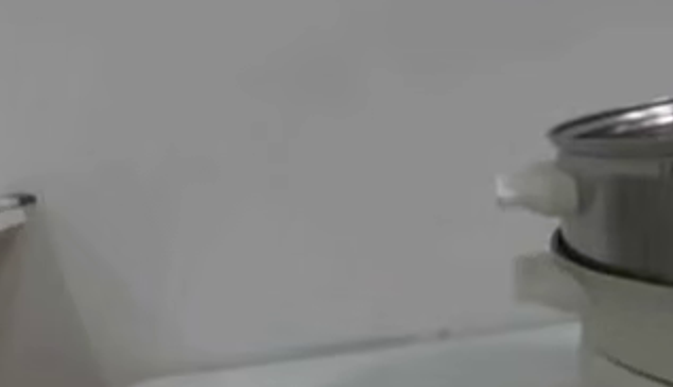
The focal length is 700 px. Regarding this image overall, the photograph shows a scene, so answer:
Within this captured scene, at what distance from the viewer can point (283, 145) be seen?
0.719 metres

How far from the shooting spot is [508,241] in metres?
0.721

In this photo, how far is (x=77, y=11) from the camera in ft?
2.335

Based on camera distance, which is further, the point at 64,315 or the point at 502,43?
the point at 64,315

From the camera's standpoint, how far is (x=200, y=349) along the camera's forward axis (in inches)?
29.44

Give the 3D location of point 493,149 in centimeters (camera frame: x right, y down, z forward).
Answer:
(15.3, -4.1, 71.1)

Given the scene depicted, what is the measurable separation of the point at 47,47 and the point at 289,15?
25.5 cm

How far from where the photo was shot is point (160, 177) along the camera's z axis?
0.729 meters

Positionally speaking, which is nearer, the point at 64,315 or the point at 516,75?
the point at 516,75

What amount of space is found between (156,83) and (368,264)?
287 mm

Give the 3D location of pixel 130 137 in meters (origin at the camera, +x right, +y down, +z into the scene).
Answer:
(-0.217, -0.058, 0.724)

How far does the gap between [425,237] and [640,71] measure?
0.828ft

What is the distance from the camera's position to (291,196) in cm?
72.4

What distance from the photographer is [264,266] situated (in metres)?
0.735

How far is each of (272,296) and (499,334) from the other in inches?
9.37

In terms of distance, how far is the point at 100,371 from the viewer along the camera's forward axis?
0.758 m

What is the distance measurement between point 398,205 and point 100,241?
1.053 feet

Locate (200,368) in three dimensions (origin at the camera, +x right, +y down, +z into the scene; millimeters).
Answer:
(-152, 195, 753)

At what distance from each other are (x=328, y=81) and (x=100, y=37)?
23.8cm

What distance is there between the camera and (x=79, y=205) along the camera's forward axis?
736 millimetres
